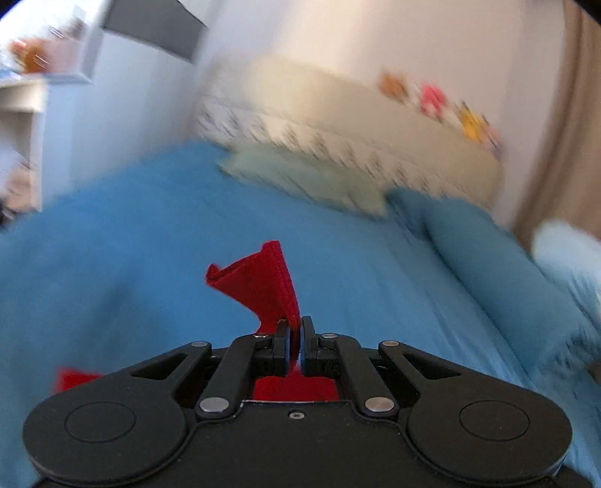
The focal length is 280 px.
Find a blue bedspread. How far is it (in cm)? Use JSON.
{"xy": [103, 287], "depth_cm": 33.9}
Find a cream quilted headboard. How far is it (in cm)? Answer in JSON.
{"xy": [278, 100], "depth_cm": 130.0}
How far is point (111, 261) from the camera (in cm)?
38.7
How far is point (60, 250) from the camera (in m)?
0.344
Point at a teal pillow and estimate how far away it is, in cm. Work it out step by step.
Location: (328, 183)
Opposite edges: (233, 154), (384, 199)
Size in the image = sqrt((384 - 233)^2 + (199 - 154)^2) = 158 px
True size ≈ 65.6 cm
Depth = focal length * true size / size in the image = 280 * 65.6 / 158 = 116.3 cm
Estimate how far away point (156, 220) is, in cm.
54.5
